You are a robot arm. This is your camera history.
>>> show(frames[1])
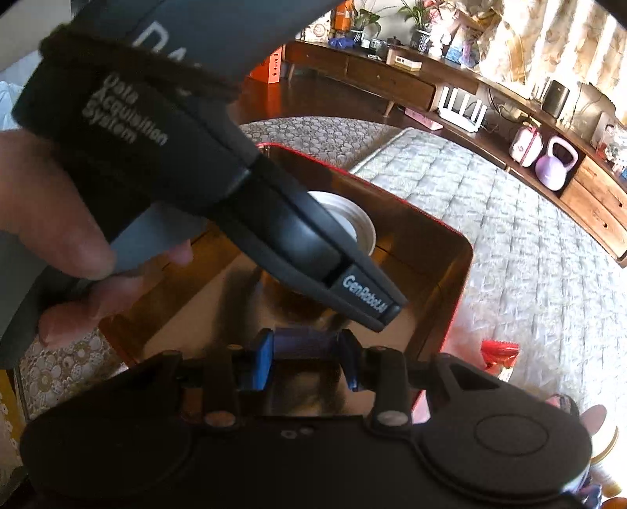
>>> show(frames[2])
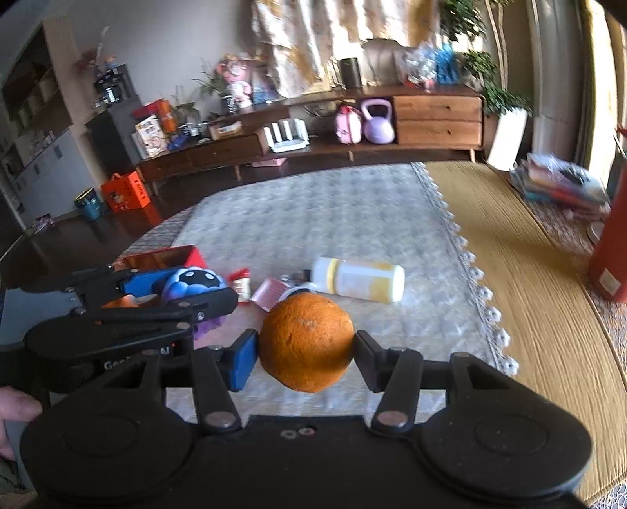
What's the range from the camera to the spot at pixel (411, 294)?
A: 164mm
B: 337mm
B

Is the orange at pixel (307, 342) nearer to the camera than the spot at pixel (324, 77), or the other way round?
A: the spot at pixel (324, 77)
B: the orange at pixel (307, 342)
B

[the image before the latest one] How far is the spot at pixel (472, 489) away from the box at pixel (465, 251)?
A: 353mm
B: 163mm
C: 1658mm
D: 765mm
B

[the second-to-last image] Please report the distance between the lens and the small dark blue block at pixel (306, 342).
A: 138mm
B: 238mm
A

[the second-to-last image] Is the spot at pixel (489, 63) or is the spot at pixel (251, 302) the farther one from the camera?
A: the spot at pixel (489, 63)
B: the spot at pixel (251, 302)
A

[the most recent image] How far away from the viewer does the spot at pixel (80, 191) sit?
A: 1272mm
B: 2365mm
B

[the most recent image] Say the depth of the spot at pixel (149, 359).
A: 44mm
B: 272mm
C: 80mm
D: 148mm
C

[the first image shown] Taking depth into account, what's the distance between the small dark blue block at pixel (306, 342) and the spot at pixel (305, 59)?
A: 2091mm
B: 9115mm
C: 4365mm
A

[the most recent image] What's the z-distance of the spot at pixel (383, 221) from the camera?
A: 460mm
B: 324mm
A

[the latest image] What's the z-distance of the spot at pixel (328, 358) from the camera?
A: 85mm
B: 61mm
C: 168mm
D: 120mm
D

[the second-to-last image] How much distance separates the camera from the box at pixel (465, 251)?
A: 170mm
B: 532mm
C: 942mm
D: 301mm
A

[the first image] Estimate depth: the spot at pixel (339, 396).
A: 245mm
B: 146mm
B

